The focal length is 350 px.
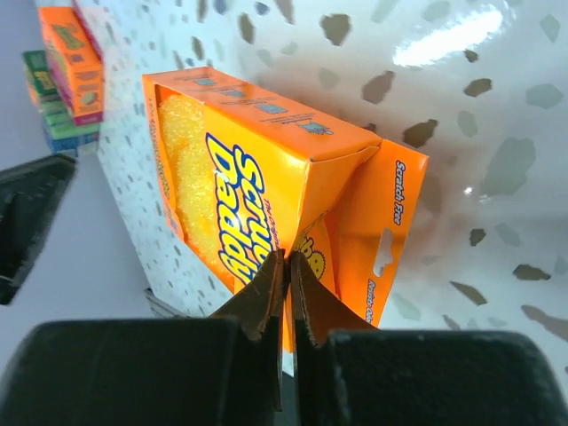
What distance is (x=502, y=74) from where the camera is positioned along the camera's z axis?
12.7 cm

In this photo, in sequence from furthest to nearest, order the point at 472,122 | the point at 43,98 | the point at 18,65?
1. the point at 18,65
2. the point at 43,98
3. the point at 472,122

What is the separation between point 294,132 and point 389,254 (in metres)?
0.06

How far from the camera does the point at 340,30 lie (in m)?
0.17

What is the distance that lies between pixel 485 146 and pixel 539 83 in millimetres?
28

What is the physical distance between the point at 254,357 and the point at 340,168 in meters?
0.09

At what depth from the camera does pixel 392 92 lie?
163 millimetres

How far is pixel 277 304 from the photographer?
0.09m

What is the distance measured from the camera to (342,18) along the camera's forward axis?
0.557ft

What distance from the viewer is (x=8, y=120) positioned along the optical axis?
0.65 meters

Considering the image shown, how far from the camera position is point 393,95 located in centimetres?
16.4

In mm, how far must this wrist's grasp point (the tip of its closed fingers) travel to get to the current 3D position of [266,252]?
10

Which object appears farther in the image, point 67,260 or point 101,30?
point 67,260

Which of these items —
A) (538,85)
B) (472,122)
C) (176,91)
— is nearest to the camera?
(538,85)

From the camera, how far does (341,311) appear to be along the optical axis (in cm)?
8.4

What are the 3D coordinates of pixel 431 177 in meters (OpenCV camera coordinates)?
(0.066, -0.019, 0.164)

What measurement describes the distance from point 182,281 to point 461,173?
0.49 meters

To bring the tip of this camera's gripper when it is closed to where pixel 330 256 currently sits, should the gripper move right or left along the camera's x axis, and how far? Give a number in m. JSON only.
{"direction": "right", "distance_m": 0.021}

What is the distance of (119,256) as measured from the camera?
2.518 ft

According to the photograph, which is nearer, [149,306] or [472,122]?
[472,122]

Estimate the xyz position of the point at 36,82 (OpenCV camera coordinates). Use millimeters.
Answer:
(-414, -222, 562)

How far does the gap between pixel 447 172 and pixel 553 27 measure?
2.46 inches

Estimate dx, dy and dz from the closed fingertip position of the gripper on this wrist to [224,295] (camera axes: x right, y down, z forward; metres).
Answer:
(-0.082, 0.078, 0.283)

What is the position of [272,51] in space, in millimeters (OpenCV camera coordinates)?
(-11, -103, 215)

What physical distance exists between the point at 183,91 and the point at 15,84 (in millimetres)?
716

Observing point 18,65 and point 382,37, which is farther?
point 18,65

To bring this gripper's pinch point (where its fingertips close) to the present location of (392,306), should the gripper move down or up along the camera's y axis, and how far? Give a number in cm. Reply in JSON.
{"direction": "down", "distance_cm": 3.6}
